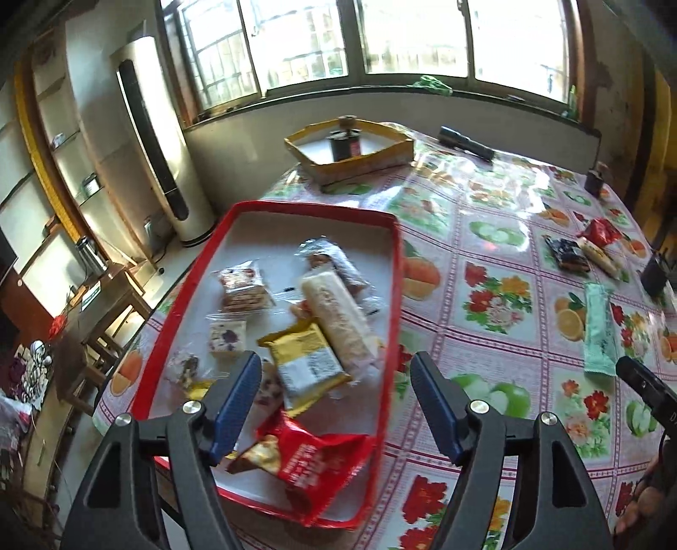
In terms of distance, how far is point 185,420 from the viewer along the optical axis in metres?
0.063

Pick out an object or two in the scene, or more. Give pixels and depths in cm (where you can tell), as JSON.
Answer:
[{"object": "yellow-rimmed box", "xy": [351, 163], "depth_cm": 38.0}, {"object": "red packet", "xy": [313, 461], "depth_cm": 13.0}, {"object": "gold packet", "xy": [305, 360], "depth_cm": 17.5}, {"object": "long white bar", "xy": [339, 313], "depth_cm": 20.1}, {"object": "red tray", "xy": [394, 271]}]

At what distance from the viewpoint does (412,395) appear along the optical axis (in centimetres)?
20.1

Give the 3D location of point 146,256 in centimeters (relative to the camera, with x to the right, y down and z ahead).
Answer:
(-147.6, -23.4, 164.0)

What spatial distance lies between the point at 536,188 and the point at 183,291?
65.2cm

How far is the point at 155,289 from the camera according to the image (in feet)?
5.199

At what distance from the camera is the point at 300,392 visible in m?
0.161

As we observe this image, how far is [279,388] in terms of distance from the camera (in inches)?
6.97

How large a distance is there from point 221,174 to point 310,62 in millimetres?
1058

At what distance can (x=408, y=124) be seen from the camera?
3.608ft

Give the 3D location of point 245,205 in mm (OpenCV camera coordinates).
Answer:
(-112, -101, 302)

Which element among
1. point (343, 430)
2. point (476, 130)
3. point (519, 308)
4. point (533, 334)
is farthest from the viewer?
point (476, 130)

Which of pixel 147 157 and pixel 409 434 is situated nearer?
pixel 409 434

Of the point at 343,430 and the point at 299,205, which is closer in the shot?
the point at 343,430

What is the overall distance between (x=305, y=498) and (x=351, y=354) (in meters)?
0.108

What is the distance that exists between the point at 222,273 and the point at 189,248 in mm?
1946

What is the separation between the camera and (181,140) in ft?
4.642

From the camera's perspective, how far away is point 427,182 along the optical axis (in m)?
0.399
